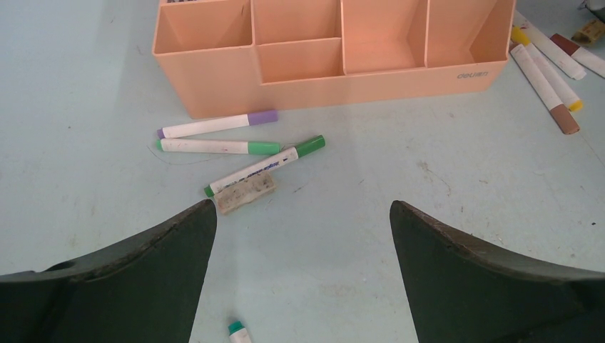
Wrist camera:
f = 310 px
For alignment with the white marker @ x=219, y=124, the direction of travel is left.
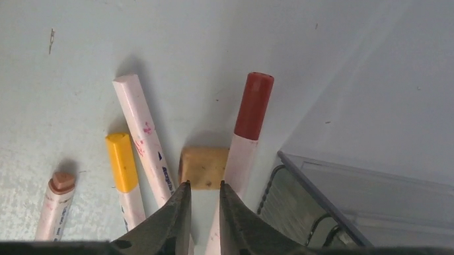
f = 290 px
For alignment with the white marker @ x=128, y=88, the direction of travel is left.
